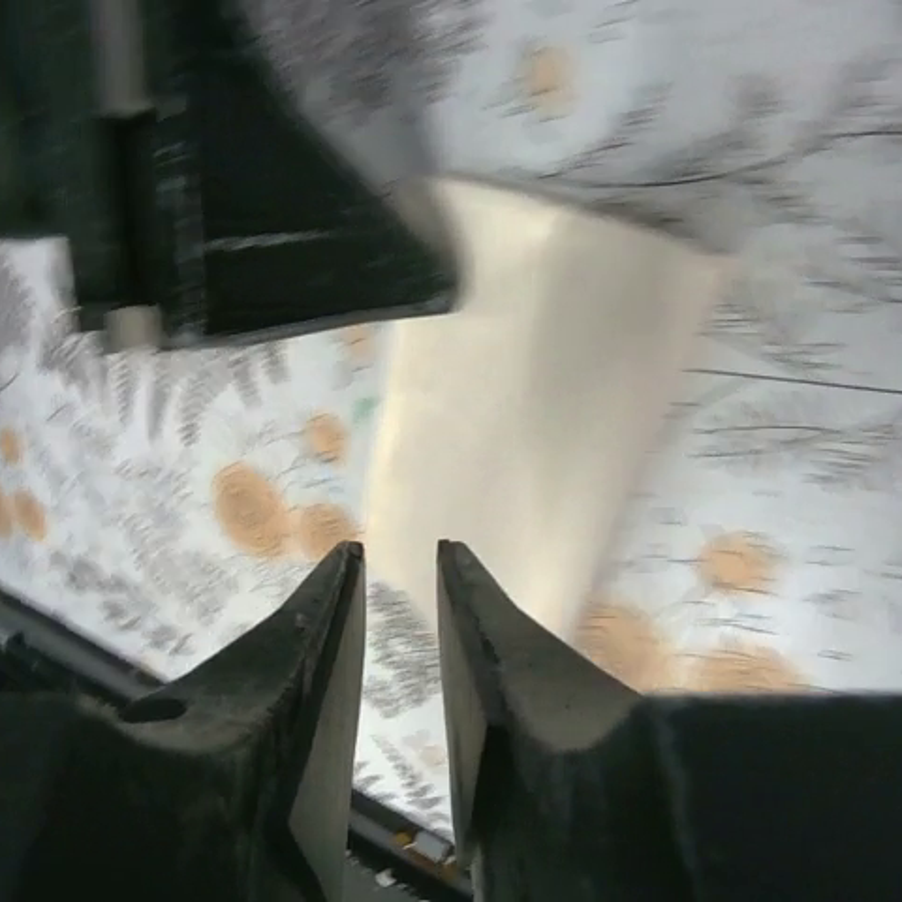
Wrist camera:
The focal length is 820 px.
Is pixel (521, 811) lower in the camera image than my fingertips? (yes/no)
Yes
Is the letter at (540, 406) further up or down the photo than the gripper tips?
Up
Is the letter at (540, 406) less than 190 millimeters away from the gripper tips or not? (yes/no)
Yes
